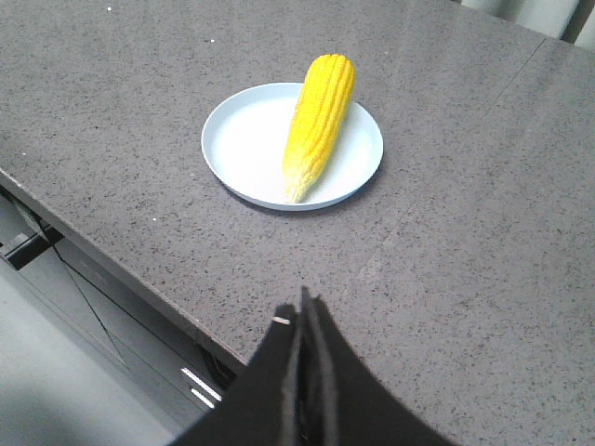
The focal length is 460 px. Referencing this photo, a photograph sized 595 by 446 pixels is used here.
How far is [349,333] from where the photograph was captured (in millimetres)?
355

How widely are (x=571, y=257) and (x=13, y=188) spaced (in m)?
0.52

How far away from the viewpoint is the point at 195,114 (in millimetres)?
514

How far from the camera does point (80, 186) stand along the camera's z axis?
0.44 meters

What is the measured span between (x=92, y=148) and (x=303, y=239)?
0.24 metres

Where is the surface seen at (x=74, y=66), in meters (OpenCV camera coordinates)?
(-0.266, -0.177, 0.559)

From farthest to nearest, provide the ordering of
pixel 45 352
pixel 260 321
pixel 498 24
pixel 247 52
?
1. pixel 45 352
2. pixel 498 24
3. pixel 247 52
4. pixel 260 321

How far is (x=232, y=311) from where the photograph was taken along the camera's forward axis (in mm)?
362

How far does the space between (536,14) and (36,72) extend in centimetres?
68.0

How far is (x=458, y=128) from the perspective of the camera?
52.1 centimetres

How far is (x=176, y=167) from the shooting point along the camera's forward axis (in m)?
0.46

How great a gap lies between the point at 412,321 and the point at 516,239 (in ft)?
0.45

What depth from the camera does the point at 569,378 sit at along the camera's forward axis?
0.34m

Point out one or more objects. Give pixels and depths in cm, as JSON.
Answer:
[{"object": "corn", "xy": [318, 122], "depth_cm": 44.2}]

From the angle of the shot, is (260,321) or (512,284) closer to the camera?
(260,321)

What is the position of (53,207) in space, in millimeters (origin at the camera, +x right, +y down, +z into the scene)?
(-219, -4, 419)

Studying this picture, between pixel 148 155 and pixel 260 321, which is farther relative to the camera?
pixel 148 155

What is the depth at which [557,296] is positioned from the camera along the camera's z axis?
38.5 cm
